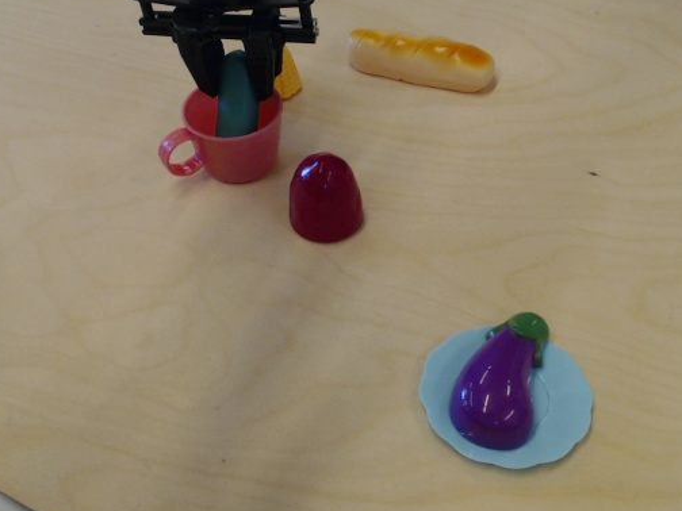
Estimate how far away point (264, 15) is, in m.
0.444
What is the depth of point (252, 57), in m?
0.456
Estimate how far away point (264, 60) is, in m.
0.455
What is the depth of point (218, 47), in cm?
48.8
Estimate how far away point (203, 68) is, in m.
0.471
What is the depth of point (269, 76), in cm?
46.6
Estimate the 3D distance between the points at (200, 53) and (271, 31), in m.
0.045
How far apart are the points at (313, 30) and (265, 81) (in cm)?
4.4
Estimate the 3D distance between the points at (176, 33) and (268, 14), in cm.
5.2
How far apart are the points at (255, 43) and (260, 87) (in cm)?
3.4
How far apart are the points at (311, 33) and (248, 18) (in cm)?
3.8
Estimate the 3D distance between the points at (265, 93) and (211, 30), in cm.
4.8
